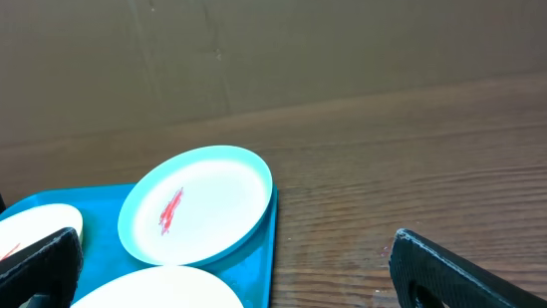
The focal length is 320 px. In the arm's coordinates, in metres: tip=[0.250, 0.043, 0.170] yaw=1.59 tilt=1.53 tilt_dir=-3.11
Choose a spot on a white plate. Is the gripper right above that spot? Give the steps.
White plate: at (193, 207)
Going straight down, the gripper lands: below the picture
Offset right in the picture ≈ -0.093 m
Offset up in the picture ≈ 0.237 m
Picture right, in the arm's axes = (cos(yaw), sin(yaw)) = (cos(1.59), sin(1.59)) = (-0.019, 1.000)
Picture up, in the arm's axes = (-sin(yaw), cos(yaw)) = (-1.000, -0.019)
Move = offset right × picture right + offset up × picture up = -0.093 × (-0.019, 1.000) + 0.237 × (-1.000, -0.019) = (-0.235, -0.098) m
New position = tip + move = (0.250, 0.043) + (-0.235, -0.098) = (0.015, -0.055) m
Length of the move = √((-0.235)² + (-0.098)²) = 0.255 m
Lined up (within 0.02 m)? 0.255 ≥ 0.02, so no
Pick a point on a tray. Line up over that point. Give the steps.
Tray: at (244, 268)
Going straight down, the gripper lands: below the picture
Offset right in the picture ≈ -0.033 m
Offset up in the picture ≈ 0.145 m
Picture right, in the arm's axes = (cos(yaw), sin(yaw)) = (cos(1.59), sin(1.59)) = (-0.019, 1.000)
Picture up, in the arm's axes = (-sin(yaw), cos(yaw)) = (-1.000, -0.019)
Move = offset right × picture right + offset up × picture up = -0.033 × (-0.019, 1.000) + 0.145 × (-1.000, -0.019) = (-0.144, -0.036) m
New position = tip + move = (0.250, 0.043) + (-0.144, -0.036) = (0.106, 0.007) m
Length of the move = √((-0.144)² + (-0.036)²) = 0.148 m
Lined up to begin with (within 0.02 m)? 0.148 ≥ 0.02, so no
